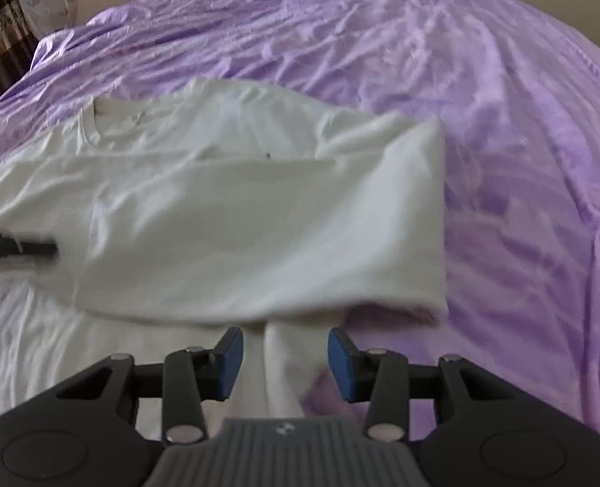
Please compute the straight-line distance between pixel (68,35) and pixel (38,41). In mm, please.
Roughly 1251 mm.
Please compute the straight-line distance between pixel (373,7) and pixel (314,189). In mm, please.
Roughly 553 mm.
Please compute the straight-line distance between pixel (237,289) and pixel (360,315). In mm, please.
Roughly 87 mm.
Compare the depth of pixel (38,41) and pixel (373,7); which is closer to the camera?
Pixel (373,7).
